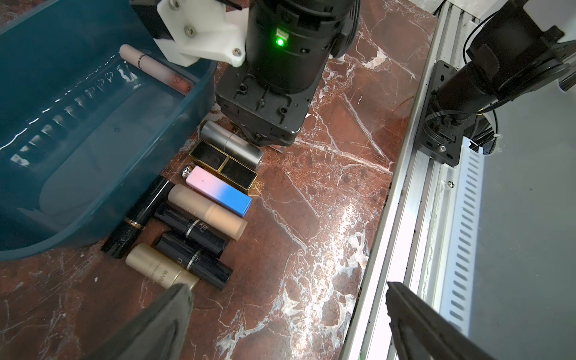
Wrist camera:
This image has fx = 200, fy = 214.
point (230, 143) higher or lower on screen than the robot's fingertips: higher
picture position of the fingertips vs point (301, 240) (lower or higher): lower
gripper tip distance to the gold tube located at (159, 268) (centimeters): 14.7
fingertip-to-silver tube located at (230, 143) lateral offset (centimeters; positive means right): -6.5
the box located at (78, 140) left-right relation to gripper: left
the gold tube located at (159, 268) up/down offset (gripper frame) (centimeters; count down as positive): 6.2
